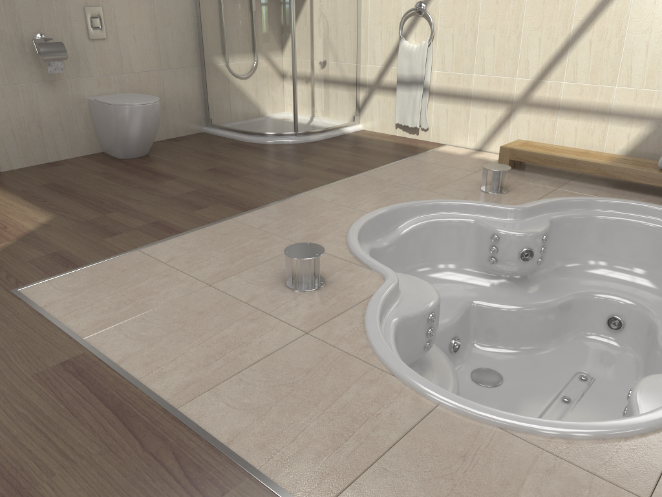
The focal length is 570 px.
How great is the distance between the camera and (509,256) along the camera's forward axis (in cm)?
278

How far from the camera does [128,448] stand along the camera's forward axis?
1355 mm

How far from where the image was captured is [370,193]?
3.12 meters

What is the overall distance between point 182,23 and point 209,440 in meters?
3.59

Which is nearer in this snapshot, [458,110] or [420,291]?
[420,291]

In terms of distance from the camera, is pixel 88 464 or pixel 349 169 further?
pixel 349 169

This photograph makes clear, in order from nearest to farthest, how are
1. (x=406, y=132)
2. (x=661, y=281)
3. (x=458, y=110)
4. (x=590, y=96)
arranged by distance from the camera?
(x=661, y=281), (x=590, y=96), (x=458, y=110), (x=406, y=132)

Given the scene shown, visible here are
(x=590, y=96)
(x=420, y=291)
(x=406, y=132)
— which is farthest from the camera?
(x=406, y=132)

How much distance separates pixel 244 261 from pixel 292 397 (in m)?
0.90

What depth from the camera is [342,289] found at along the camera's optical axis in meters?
2.09

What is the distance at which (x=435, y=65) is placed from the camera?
4.02 meters

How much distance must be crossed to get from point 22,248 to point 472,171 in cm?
248

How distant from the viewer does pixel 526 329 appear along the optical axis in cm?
281

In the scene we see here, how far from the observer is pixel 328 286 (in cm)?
211

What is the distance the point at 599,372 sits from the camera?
269 centimetres

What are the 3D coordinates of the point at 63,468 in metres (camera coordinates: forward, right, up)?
(1.30, -0.61, -0.50)

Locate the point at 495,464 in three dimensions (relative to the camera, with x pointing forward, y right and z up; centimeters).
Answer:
(130, 37, -49)

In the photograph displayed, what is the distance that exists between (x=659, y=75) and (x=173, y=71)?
3.18 meters

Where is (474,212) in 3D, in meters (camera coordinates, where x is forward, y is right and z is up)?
(2.92, 0.73, 0.18)

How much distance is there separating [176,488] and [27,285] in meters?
1.24

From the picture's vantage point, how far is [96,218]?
2.78 m

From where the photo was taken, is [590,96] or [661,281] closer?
[661,281]

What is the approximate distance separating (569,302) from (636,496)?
1769 mm
